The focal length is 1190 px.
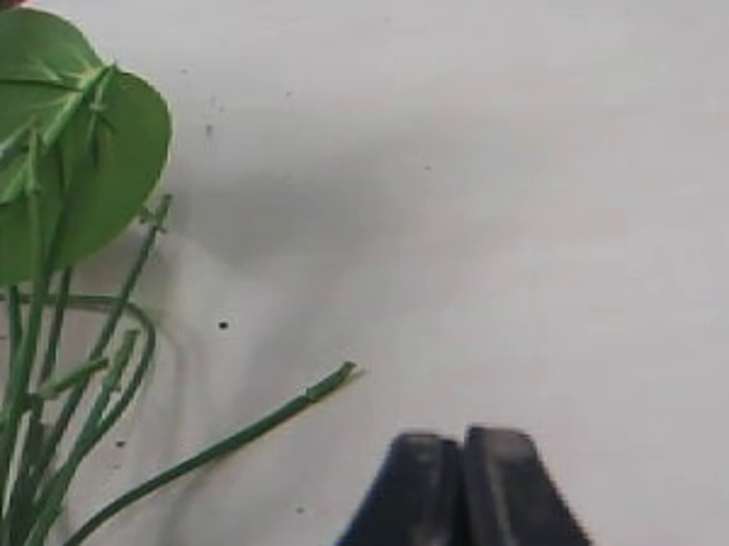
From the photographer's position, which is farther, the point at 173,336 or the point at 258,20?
the point at 258,20

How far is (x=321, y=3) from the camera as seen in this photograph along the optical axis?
0.601 metres

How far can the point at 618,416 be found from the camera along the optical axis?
353 mm

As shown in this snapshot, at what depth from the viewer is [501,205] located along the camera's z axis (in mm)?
447

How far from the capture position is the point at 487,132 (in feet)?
1.604

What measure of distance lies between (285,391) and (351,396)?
0.022 metres

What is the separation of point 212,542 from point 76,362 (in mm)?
99

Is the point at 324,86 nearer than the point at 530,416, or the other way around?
the point at 530,416

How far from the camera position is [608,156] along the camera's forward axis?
461mm

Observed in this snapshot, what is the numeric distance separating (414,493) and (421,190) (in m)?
0.365

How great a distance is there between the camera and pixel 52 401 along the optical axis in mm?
390

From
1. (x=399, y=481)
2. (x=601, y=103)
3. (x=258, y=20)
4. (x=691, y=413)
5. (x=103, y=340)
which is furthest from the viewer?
(x=258, y=20)

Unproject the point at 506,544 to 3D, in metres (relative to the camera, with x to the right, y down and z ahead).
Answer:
(0.011, 0.021, 0.093)

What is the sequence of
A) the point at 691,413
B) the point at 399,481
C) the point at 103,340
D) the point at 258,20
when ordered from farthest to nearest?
the point at 258,20 → the point at 103,340 → the point at 691,413 → the point at 399,481

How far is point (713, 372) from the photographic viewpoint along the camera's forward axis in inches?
14.18

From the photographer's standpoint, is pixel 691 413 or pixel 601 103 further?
pixel 601 103

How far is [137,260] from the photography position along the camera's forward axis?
1.462 ft

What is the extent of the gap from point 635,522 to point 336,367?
11.3 cm

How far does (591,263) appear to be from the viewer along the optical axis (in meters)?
0.412

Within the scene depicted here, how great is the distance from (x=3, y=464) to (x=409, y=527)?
10.50 inches

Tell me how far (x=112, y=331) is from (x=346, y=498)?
0.116m

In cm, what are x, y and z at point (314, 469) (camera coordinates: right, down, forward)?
(-1.4, 5.7, 35.8)

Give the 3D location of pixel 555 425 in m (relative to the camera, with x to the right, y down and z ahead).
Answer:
(0.057, 0.046, 0.356)
